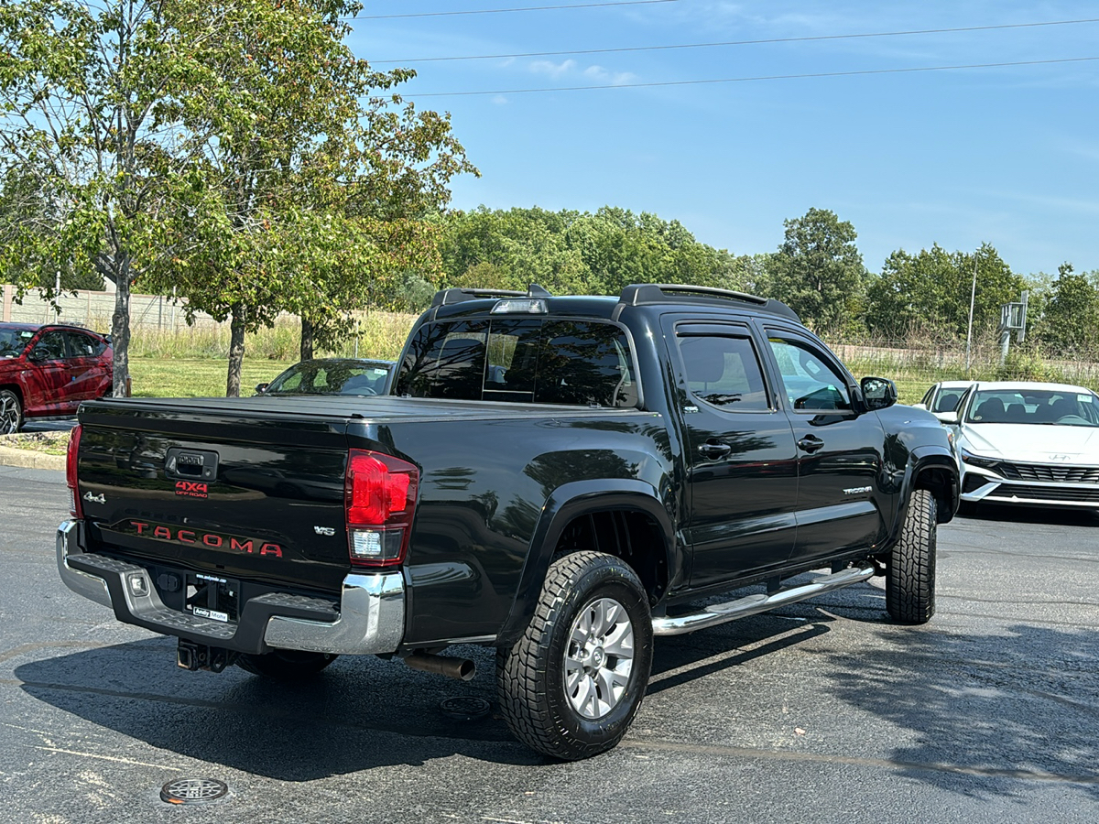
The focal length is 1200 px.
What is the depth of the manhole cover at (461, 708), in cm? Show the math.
Opposite edges: (439, 708), (491, 708)
Physical size ≈ 24.8 cm
Size in the image = 491 - 439 = 52 px
Distance from the camera = focal length × physical size / size in the image = 1200 × 24.8 / 52 = 572.3 cm
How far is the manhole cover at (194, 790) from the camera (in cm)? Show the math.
Opposite edges: (160, 790), (228, 790)
Physical size ≈ 25.7 cm
Size in the image = 228 - 160 = 68 px
Distance from the camera = focal length × physical size / size in the image = 1200 × 25.7 / 68 = 453.5 cm
